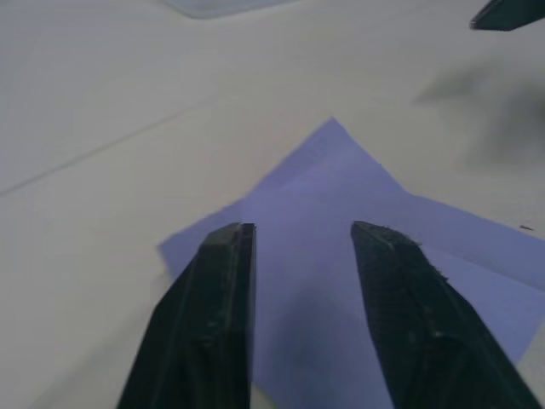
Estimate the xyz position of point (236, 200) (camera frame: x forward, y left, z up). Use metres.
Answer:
(0.170, 0.018, 0.002)

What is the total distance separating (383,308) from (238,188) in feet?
0.382

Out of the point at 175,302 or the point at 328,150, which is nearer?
the point at 175,302

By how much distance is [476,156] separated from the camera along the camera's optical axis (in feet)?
0.710

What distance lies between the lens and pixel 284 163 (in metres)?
0.194

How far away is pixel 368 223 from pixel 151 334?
0.215ft

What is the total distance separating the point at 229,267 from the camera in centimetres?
6.7

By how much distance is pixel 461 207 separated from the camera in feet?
0.587

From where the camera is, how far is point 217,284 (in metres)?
0.063

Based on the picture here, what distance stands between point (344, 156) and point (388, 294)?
0.139m

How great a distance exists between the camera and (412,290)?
0.063m

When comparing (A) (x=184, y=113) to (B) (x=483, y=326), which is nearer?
(B) (x=483, y=326)

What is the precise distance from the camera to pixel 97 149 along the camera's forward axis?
0.673 ft

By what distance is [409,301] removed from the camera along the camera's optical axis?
63 millimetres

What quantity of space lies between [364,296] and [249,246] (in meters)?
0.036

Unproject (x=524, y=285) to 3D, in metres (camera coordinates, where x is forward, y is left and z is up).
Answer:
(0.147, -0.112, -0.037)

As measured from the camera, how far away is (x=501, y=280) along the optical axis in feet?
0.489

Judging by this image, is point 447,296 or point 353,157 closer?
point 447,296

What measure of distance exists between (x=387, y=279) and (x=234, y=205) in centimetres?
10.5

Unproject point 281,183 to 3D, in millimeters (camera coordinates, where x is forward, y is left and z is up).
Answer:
(182, -5, 11)
